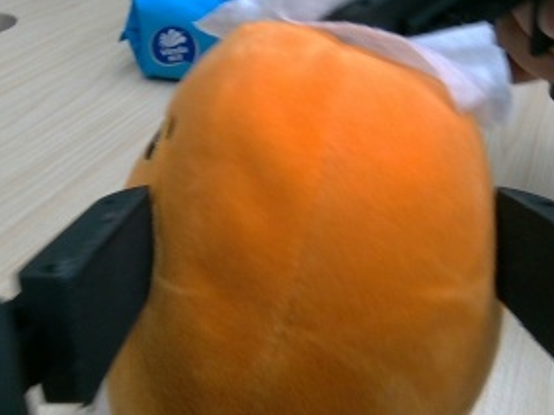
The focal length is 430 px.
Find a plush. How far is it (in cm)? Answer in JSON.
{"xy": [320, 310], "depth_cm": 7.4}
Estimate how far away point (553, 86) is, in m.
0.194
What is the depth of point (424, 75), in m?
0.096
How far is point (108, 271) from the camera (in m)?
0.067
